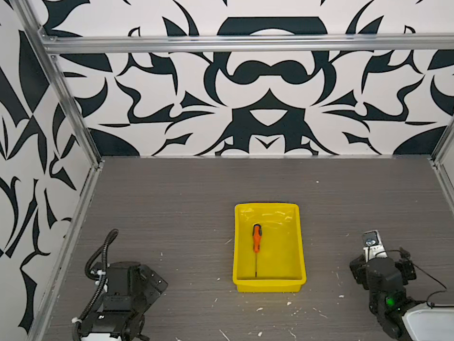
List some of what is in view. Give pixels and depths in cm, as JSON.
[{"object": "orange handled screwdriver", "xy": [256, 232], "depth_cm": 101.8}, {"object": "yellow plastic bin", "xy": [268, 253], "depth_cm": 99.6}, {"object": "aluminium frame crossbar", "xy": [47, 43], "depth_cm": 93.1}]
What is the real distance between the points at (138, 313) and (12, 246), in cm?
43.3
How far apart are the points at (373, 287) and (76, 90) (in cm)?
97.0
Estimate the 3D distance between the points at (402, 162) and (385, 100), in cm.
24.4
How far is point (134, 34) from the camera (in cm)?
95.0
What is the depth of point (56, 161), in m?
1.05
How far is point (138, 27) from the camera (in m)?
0.94
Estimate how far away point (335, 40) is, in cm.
96.0
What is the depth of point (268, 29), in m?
0.95
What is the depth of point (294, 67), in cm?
104.1
